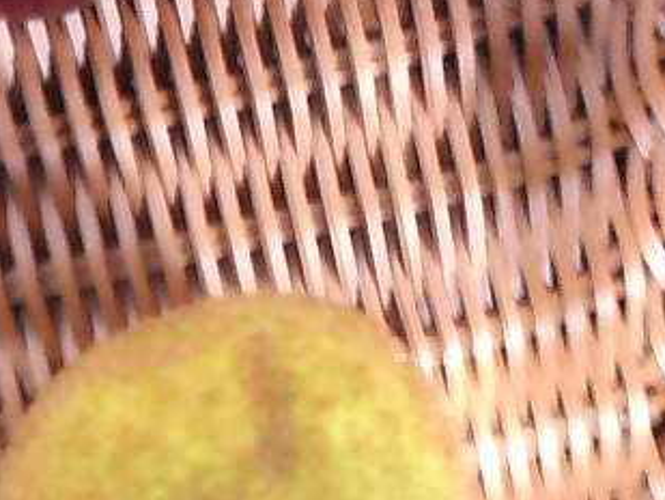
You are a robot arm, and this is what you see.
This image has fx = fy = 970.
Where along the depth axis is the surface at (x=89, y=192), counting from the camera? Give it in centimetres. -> I'd estimate 15 centimetres.
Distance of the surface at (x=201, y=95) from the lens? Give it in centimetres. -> Close to 15 centimetres.
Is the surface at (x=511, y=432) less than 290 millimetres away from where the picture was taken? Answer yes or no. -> yes
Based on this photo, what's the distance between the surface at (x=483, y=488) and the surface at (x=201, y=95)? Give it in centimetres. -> roughly 8 centimetres
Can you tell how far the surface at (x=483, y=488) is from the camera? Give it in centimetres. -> That's 17 centimetres.
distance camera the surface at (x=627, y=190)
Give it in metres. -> It's 0.16 metres away.
